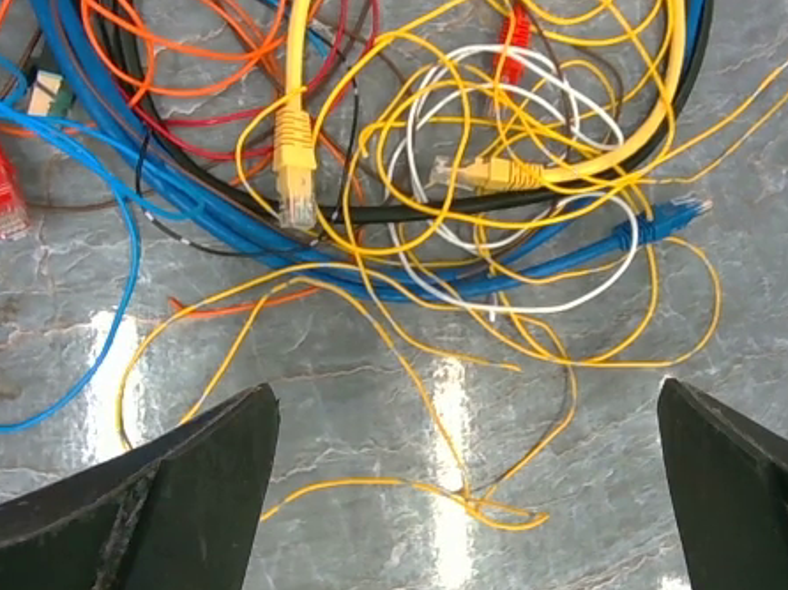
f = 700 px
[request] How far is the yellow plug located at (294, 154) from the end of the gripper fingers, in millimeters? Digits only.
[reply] 136
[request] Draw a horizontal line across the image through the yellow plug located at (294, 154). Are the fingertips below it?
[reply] yes
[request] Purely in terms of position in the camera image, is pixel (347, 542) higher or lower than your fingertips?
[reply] lower
